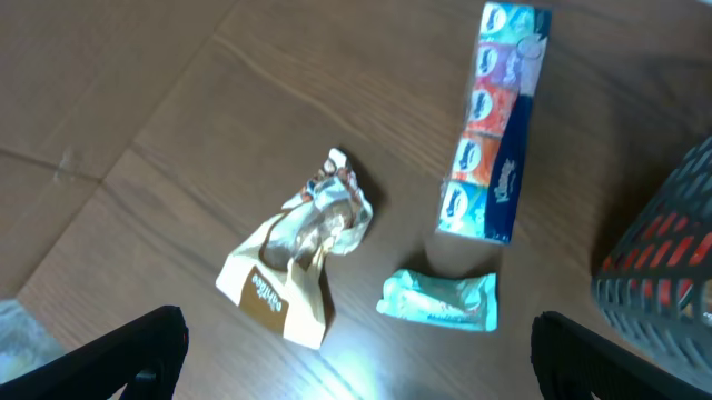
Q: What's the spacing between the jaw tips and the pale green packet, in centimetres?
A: about 28.3 centimeters
